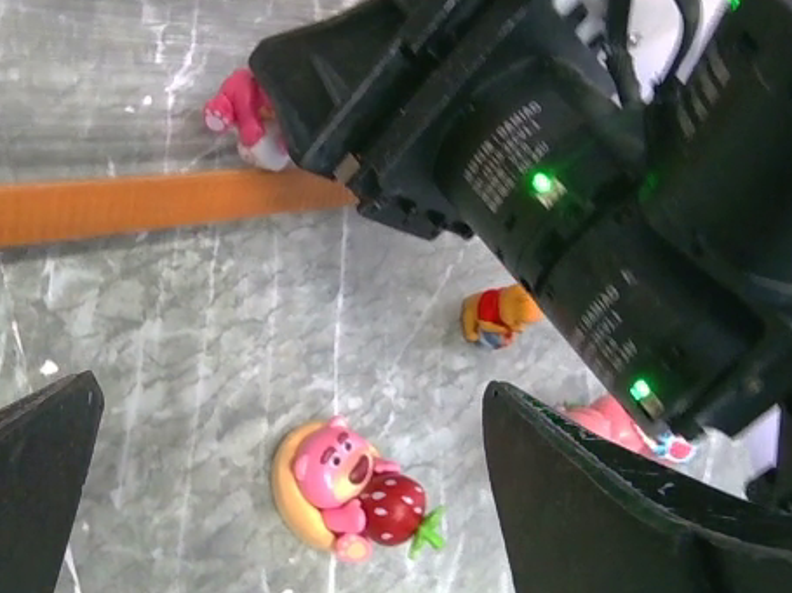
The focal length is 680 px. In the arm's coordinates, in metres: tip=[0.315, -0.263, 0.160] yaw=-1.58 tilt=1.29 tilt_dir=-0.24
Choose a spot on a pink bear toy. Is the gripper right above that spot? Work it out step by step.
Pink bear toy: at (338, 459)
Going straight down, the gripper lands at: (65, 453)
Gap right in the picture ≈ 0.104 m
Gap up in the picture ≈ 0.003 m
Picture right, in the arm's axes = (cos(yaw), sin(yaw)) = (cos(-1.58), sin(-1.58)) = (-0.009, -1.000)
Picture up, in the arm's axes = (-sin(yaw), cos(yaw)) = (1.000, -0.009)
Move = gap right × picture right + gap up × picture up = 0.104 × (-0.009, -1.000) + 0.003 × (1.000, -0.009) = (0.002, -0.104) m
New position = tip + move = (0.315, -0.263) + (0.002, -0.104) = (0.317, -0.367) m
Distance to move = √(0.002² + (-0.104)²) = 0.104 m
Lined up (within 0.02 m)? 0.104 ≥ 0.02, so no
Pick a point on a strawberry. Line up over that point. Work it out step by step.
Strawberry: at (392, 499)
Going straight down, the gripper lands at: (65, 453)
Gap right in the picture ≈ 0.121 m
Gap up in the picture ≈ -0.014 m
Picture right, in the arm's axes = (cos(yaw), sin(yaw)) = (cos(-1.58), sin(-1.58)) = (-0.009, -1.000)
Picture up, in the arm's axes = (-sin(yaw), cos(yaw)) = (1.000, -0.009)
Move = gap right × picture right + gap up × picture up = 0.121 × (-0.009, -1.000) + (-0.014) × (1.000, -0.009) = (-0.015, -0.121) m
New position = tip + move = (0.315, -0.263) + (-0.015, -0.121) = (0.300, -0.384) m
Distance to move = √((-0.015)² + (-0.121)²) = 0.122 m
Already lined up (within 0.02 m)? 0.122 ≥ 0.02, so no
